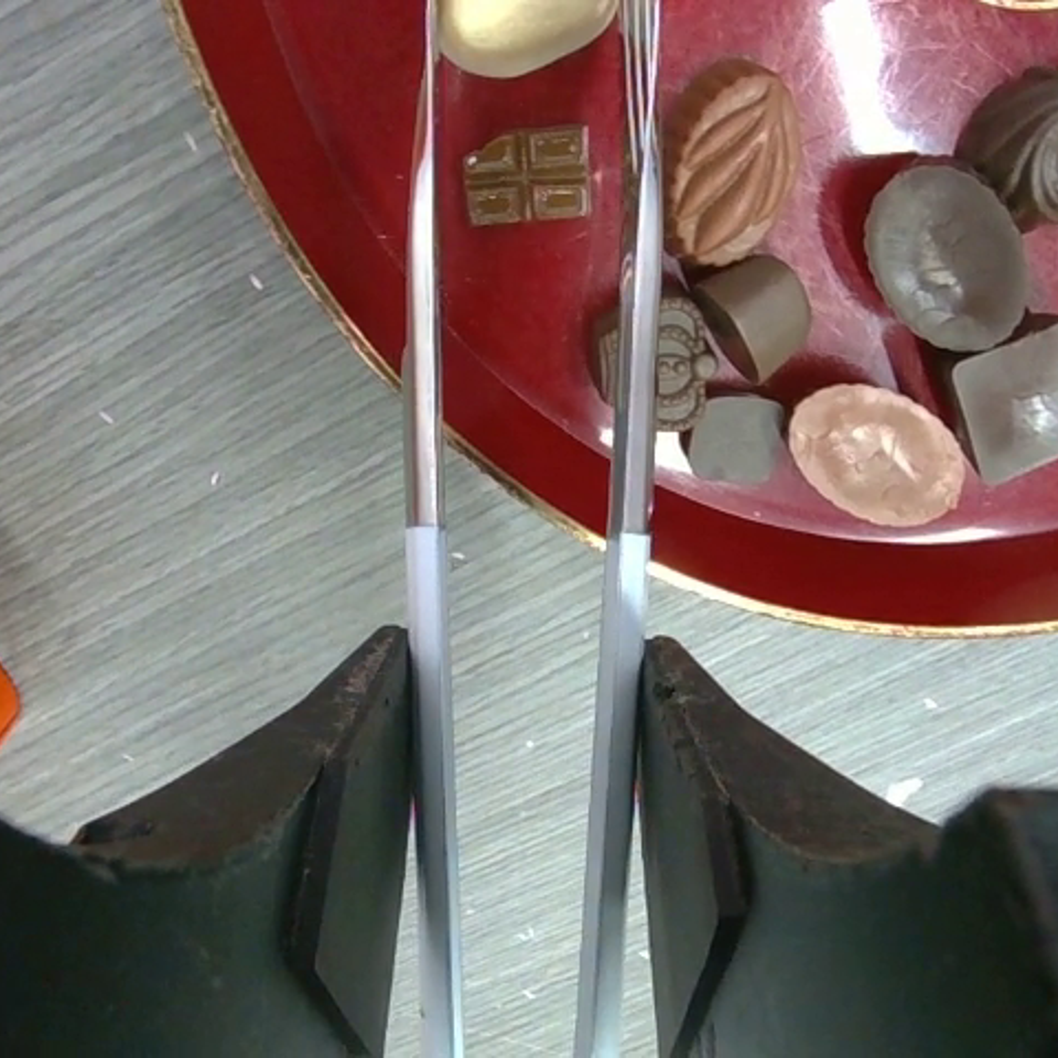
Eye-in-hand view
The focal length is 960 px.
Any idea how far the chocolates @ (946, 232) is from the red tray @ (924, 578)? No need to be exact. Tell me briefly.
The distance separating the chocolates @ (946, 232) and the red tray @ (924, 578) is roughly 3 inches.
